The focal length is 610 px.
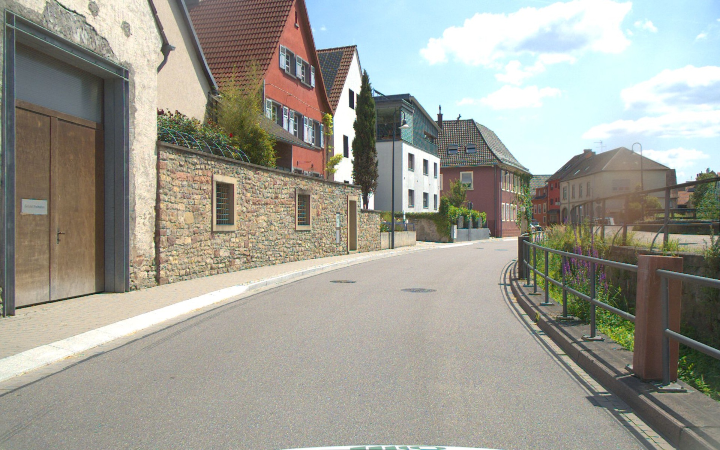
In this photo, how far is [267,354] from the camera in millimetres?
7076

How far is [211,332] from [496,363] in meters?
4.01

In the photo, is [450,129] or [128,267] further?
[450,129]

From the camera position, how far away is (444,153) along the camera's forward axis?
65.6 metres

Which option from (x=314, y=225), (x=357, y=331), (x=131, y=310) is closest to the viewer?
(x=357, y=331)

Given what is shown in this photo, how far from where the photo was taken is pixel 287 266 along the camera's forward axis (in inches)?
748

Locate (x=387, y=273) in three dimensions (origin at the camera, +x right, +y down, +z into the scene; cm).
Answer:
(67, 155, 1866)

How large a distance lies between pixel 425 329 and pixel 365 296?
4235 mm

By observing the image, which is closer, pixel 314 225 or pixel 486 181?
pixel 314 225

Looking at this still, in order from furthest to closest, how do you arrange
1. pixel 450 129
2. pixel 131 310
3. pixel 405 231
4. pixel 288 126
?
pixel 450 129 > pixel 405 231 > pixel 288 126 > pixel 131 310

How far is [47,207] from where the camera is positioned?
1010 centimetres

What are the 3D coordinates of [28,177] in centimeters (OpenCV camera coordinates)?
(-538, -66, 964)

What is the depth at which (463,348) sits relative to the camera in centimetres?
763

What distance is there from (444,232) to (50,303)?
120ft

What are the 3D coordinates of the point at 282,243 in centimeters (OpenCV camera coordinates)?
(-274, 70, 2004)

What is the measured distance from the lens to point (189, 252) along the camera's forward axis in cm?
1423

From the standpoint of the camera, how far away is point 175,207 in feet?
44.9

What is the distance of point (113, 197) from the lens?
11.8 metres

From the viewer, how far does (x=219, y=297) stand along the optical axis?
11965 mm

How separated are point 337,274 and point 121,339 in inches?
412

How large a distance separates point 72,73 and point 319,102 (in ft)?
65.2

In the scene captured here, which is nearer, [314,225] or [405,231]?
[314,225]

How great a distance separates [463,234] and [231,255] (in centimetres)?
3464
